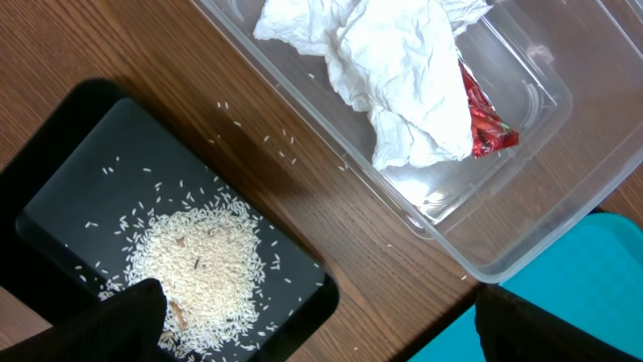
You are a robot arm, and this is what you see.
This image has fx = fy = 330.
Checking the spot at (62, 72) against the spot at (152, 303), the one with less depth is the spot at (152, 303).
The spot at (400, 315) is farther from the camera than the spot at (35, 142) by 7.3 centimetres.
The range from the camera to the spot at (627, 146) is 30.8 centimetres.
The camera is separated from the spot at (45, 224) by 29.3 centimetres.
Measured in 3D, the distance from the spot at (35, 142) to the spot at (62, 72) is 7.2 centimetres.
